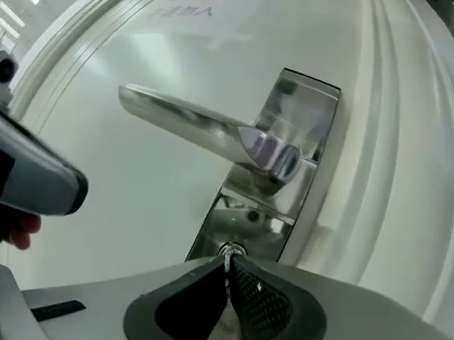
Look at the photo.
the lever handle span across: 0.8 inches
